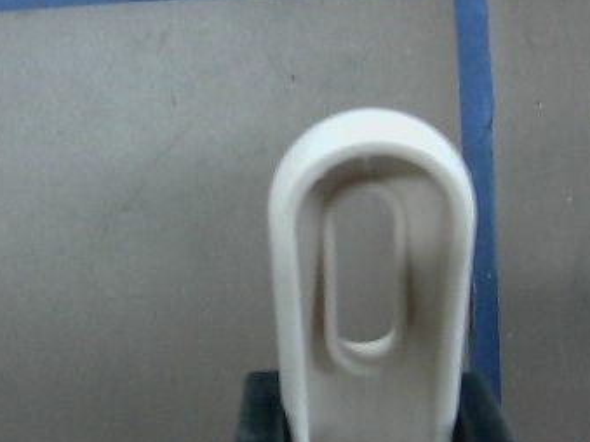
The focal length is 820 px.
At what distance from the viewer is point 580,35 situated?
0.25 meters

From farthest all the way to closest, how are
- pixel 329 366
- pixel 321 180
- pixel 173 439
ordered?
pixel 173 439, pixel 329 366, pixel 321 180

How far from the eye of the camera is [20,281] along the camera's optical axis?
0.28 meters

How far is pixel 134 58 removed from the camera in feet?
0.88

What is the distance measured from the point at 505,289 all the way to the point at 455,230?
0.448ft

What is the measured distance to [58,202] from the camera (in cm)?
27.4

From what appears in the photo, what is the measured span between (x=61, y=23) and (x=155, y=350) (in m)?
0.11

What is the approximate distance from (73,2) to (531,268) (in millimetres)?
173

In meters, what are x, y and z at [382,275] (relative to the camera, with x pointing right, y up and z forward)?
(0.028, -0.018, 0.266)

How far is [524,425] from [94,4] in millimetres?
197

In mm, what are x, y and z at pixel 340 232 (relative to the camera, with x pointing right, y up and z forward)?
(15, -4, 266)

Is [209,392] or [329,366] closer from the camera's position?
[329,366]

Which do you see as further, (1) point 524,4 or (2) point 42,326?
(2) point 42,326

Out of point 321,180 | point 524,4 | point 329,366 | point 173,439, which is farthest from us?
point 173,439

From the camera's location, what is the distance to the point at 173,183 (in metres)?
0.27

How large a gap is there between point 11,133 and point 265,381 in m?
0.16

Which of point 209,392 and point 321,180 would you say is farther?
point 209,392

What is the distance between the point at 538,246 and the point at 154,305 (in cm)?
12.8

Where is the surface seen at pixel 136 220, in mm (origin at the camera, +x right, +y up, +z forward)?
(-53, 0, 272)

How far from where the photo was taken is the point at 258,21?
10.34 inches

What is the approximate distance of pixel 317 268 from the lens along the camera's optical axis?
14.3 centimetres

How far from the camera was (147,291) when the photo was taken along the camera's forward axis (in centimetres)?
27.4

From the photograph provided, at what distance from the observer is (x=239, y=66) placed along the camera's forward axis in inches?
10.41
